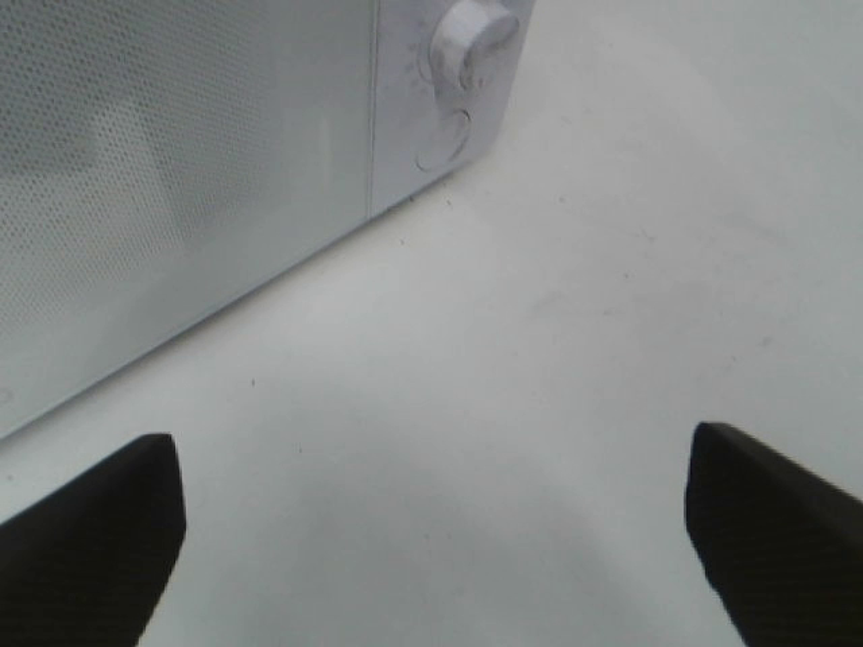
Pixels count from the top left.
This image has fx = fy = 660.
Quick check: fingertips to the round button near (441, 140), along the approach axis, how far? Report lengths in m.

The approach depth from the fingertips to the round button near (441, 140) is about 0.243 m.

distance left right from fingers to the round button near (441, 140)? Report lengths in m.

The left/right displacement of the round button near (441, 140) relative to the tool tip is 0.010 m right.

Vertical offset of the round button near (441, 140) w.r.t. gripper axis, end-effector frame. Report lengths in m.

In the wrist camera image, the vertical offset of the round button near (441, 140) from the gripper's pointing line is 0.025 m up.

